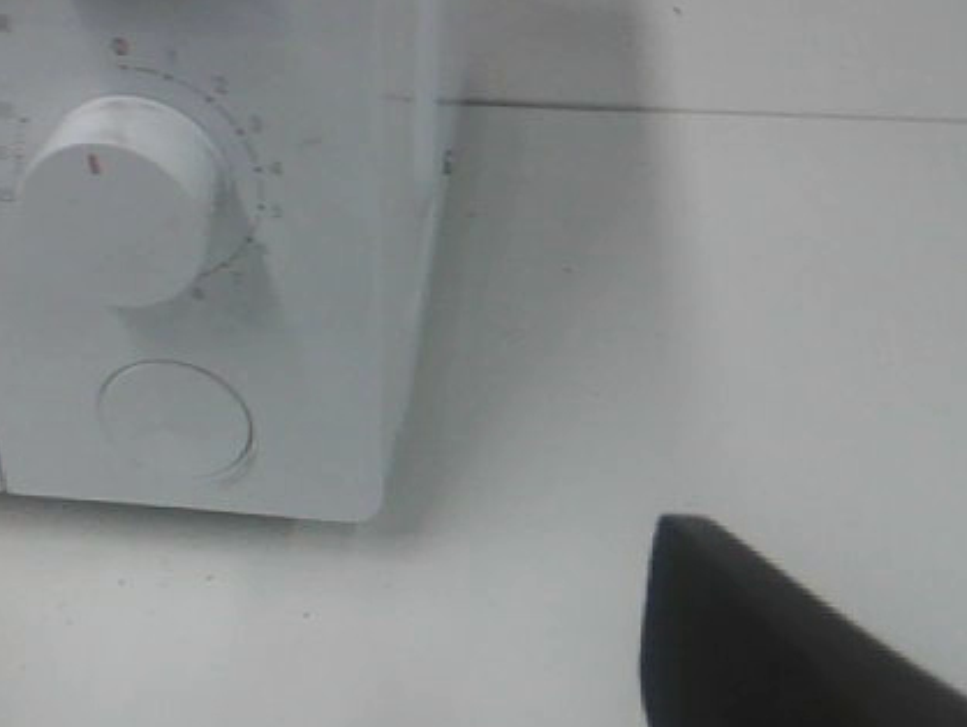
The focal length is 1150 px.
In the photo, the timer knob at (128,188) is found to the left of the gripper.
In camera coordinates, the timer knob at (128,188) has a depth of 8 in.
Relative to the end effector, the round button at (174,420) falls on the left.
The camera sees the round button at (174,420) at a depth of 10 in.
